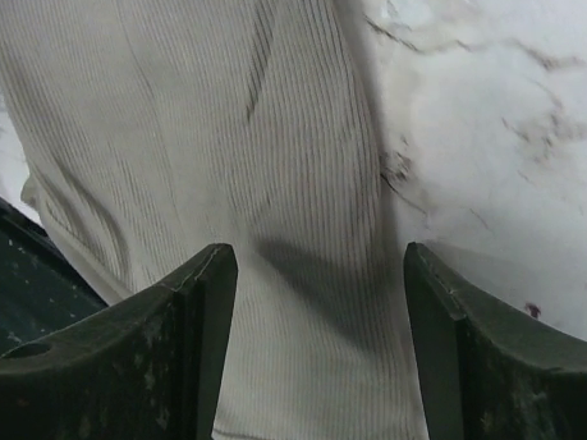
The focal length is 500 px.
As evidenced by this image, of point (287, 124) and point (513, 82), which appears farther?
point (287, 124)

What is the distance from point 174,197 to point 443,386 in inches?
4.52

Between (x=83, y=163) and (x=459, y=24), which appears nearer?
(x=459, y=24)

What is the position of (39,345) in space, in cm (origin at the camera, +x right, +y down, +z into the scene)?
(-4.0, 2.0, 8.4)

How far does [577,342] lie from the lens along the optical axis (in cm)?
7.5

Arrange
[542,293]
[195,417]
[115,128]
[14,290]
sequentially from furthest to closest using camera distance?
[14,290] > [115,128] > [542,293] > [195,417]

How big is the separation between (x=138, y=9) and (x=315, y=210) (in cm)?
8.3

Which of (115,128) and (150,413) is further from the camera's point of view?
(115,128)

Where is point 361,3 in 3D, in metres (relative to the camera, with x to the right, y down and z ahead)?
(0.018, -0.057, 0.129)

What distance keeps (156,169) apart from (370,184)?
8.1cm

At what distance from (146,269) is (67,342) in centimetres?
12.4

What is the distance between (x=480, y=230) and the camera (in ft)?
0.45

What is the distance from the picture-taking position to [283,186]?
0.15 m

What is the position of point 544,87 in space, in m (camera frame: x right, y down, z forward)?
(0.060, -0.032, 0.113)

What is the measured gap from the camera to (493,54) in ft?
0.38

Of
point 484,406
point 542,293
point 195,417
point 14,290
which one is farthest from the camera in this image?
point 14,290

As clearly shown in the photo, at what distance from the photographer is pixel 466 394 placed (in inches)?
3.15

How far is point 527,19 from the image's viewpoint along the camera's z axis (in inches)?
4.32

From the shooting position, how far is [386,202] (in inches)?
5.81

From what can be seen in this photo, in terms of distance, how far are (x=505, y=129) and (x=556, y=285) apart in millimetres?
45

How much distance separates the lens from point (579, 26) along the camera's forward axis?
105mm

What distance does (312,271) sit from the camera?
0.15 meters

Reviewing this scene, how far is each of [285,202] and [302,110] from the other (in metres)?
0.03
